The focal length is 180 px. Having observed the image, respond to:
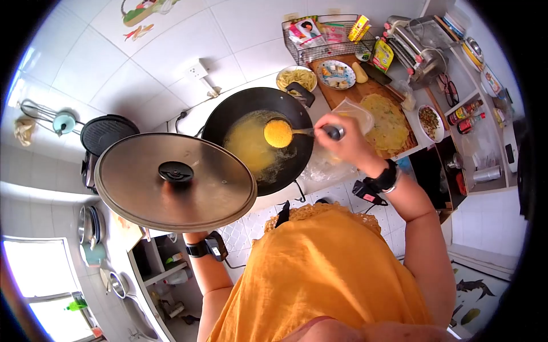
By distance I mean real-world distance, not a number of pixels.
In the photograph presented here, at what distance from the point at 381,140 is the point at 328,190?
0.79m

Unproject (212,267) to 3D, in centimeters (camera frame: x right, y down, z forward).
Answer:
(-11.7, 20.9, 34.5)

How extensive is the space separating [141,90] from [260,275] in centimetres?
80.8

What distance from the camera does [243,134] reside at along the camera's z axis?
1.976 ft

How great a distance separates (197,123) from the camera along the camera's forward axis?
0.77 meters

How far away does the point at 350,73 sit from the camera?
2.097ft

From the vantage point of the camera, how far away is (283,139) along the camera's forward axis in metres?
0.51

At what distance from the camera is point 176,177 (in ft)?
1.09

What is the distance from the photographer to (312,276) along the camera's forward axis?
0.22 m

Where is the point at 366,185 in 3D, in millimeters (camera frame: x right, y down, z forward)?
(197, 18, 298)

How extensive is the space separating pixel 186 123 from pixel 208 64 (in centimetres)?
32.8

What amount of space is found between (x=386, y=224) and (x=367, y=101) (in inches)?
42.46

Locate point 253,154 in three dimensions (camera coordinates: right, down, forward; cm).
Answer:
(-3.4, -7.3, 58.6)

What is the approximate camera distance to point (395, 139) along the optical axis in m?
0.58

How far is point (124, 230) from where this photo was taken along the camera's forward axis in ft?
2.61

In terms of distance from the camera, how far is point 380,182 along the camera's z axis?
29.3cm
